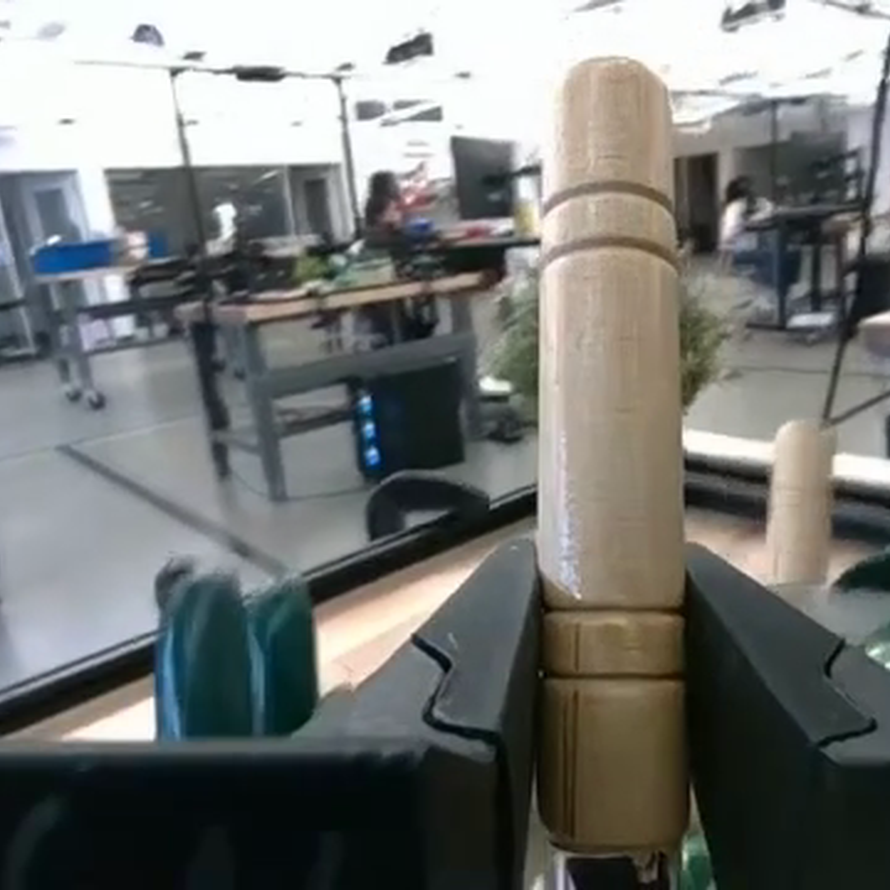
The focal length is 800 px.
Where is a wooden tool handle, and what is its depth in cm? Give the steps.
Location: (609, 421)
Edge pixels: (539, 472), (683, 471)
Apparent size = sqrt((683 - 539)^2 + (472 - 471)^2) = 144 px
Real size: about 1.6 cm
Depth = focal length * real size / apparent size = 800 * 1.6 / 144 = 8.9 cm
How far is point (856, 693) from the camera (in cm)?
6.6
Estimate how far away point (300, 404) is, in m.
3.64
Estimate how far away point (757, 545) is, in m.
0.56
